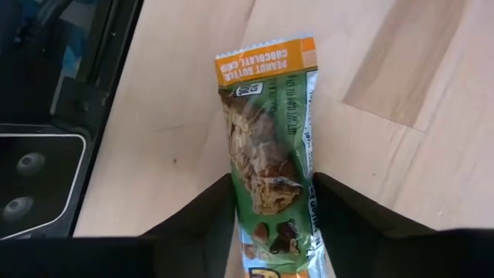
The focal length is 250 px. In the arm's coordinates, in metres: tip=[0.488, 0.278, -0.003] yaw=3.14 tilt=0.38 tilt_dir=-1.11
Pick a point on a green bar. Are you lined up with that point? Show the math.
Green bar: pixel (269, 154)
Going straight down, the gripper lands at: (276, 182)
Error right in the picture: about 0.000 m
Error up in the picture: about 0.014 m
Picture right, in the arm's axes = (cos(yaw), sin(yaw)) = (cos(3.14), sin(3.14)) = (-1.000, 0.002)
Picture up, in the arm's axes = (-sin(yaw), cos(yaw)) = (-0.002, -1.000)
Move = error right * picture right + error up * picture up = 0.000 * (-1.000, 0.002) + 0.014 * (-0.002, -1.000) = (0.000, -0.014) m
Goal = tip + move = (0.488, 0.278) + (0.000, -0.014) = (0.488, 0.264) m
Distance to move = sqrt(0.000^2 + (-0.014)^2) = 0.014 m
Lined up (within 0.02 m)? 0.014 < 0.02, so yes
